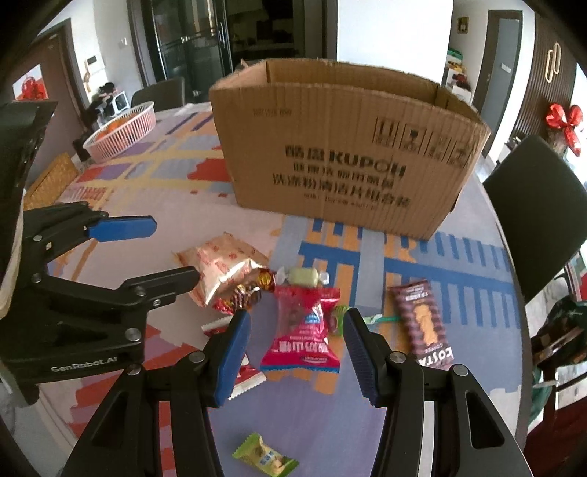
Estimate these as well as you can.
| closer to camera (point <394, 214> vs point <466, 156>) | point <466, 156> |
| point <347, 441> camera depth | 0.125 metres |
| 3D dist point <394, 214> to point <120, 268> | 0.325 metres |
